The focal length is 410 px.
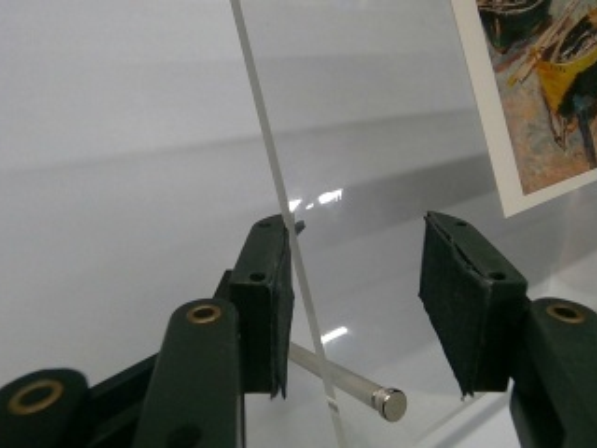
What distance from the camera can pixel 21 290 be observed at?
151 millimetres

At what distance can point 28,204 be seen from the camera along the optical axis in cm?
17.6

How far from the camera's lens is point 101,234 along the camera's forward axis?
0.572ft

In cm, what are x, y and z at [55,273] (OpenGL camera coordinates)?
(-9.3, -1.9, -15.9)

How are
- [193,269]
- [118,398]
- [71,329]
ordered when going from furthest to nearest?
1. [193,269]
2. [71,329]
3. [118,398]

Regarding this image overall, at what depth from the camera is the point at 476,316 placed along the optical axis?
75 mm

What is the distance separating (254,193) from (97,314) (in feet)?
0.30

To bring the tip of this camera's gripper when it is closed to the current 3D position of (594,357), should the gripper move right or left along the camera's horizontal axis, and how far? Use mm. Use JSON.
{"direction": "right", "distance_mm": 29}

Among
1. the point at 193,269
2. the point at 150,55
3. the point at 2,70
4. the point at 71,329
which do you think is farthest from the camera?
the point at 150,55

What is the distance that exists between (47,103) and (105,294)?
122 millimetres

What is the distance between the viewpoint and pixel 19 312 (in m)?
0.15

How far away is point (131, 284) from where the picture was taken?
0.533 feet

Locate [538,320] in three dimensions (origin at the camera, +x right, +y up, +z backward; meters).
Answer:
(0.041, -0.016, -0.067)

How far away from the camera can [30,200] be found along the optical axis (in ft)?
0.58

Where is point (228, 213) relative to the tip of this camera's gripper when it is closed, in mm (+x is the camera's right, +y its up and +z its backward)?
(-48, 13, -84)

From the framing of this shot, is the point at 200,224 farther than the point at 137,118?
No

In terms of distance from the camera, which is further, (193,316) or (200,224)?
(200,224)

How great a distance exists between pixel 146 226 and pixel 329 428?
11.3 centimetres

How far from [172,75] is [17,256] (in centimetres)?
14.9

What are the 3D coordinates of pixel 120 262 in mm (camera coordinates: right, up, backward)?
(-72, -16, -168)

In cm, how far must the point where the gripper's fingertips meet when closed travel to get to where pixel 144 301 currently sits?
9.0

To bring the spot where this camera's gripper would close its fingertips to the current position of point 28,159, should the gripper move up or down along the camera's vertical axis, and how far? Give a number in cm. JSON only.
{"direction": "up", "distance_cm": 3.7}

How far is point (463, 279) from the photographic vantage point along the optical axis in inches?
3.14

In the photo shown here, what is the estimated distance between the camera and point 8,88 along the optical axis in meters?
0.22

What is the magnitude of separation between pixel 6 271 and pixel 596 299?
289 millimetres

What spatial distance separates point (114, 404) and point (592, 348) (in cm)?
7.4

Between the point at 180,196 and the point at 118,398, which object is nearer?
the point at 118,398
